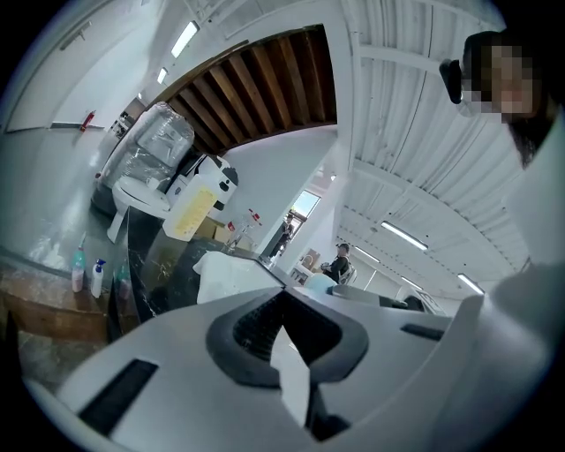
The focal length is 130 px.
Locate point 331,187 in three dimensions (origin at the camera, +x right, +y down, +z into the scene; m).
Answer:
(0.871, -0.659, 2.258)

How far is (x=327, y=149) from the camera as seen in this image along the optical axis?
61.06 inches

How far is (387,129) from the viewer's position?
1.194 m

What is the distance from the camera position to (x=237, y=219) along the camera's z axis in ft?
4.437

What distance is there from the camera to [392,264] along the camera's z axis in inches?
146.62

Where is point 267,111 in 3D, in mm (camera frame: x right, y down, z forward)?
(-212, -1531, 1484)

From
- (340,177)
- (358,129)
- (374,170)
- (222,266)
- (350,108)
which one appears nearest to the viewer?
(222,266)

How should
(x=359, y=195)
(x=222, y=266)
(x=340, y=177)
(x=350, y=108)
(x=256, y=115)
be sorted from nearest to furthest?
(x=222, y=266), (x=350, y=108), (x=256, y=115), (x=340, y=177), (x=359, y=195)

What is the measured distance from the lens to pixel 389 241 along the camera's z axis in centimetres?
327.2

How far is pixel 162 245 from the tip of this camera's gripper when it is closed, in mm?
367

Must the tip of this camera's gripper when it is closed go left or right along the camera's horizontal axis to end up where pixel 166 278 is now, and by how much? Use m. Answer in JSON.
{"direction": "left", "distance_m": 0.240}

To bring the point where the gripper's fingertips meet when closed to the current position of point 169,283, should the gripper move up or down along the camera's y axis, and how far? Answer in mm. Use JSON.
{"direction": "down", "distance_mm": 62}

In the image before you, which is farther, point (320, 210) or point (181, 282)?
point (320, 210)

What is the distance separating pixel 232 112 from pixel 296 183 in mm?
1395

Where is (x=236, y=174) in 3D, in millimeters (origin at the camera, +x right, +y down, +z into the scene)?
(-577, -622, 1547)

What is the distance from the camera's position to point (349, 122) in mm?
1264

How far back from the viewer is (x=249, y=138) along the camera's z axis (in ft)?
6.168

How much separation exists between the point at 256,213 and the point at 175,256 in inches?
49.13

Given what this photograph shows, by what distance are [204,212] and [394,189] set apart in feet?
8.128

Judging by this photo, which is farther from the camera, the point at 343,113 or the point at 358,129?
the point at 358,129

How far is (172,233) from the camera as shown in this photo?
0.343 meters

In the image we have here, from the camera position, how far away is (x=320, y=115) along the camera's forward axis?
56.58 inches

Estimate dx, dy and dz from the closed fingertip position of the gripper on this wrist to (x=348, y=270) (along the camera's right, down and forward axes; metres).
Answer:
(1.214, 0.811, 2.159)

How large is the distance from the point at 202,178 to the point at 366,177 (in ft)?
8.838

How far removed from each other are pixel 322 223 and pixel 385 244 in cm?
299.8

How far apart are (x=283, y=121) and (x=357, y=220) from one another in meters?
3.248

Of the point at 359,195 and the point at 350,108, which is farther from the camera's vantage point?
the point at 359,195
